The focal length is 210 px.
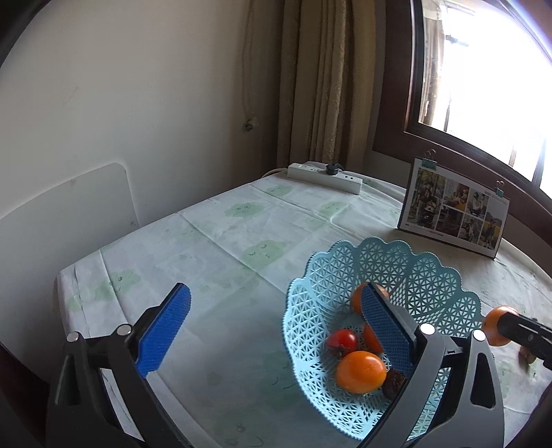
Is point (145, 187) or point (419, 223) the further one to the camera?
point (145, 187)

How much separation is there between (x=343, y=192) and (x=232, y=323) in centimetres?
39.2

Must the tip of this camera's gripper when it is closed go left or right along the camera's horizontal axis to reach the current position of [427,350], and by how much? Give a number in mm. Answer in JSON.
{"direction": "right", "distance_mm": 53}

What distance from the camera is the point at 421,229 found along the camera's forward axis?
34.0 cm

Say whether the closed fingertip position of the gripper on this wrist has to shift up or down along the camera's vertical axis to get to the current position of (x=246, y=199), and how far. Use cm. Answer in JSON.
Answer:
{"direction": "up", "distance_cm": 8.6}

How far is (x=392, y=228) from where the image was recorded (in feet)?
1.17

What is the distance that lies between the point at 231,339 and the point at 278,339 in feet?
0.14

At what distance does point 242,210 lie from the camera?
0.37m

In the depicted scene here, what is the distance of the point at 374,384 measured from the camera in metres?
0.11

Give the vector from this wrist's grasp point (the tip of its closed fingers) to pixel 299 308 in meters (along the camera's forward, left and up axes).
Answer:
(0.036, -0.022, -0.034)

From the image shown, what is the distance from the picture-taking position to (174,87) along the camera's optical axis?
47.0cm

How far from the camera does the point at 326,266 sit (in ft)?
0.67

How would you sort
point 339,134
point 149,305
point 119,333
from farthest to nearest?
point 339,134, point 149,305, point 119,333

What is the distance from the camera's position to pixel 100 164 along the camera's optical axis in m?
0.41

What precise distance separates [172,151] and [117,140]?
7.26 inches

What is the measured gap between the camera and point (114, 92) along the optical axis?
0.34 m

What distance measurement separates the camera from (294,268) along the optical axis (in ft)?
0.85

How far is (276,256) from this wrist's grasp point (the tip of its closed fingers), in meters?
0.14

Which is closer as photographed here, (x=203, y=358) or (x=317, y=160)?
(x=203, y=358)

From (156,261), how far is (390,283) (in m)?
0.29

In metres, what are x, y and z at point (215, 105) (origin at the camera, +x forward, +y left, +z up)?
(0.608, 0.194, 0.399)

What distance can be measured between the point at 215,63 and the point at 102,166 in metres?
0.47

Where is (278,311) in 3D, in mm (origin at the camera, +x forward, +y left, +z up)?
(203, -5, -87)

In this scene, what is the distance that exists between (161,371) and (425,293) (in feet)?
0.94

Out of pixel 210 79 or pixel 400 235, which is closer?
pixel 400 235

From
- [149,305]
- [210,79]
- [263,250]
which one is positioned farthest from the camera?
[210,79]

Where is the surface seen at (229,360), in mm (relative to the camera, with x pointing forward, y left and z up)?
(152, 38, -116)
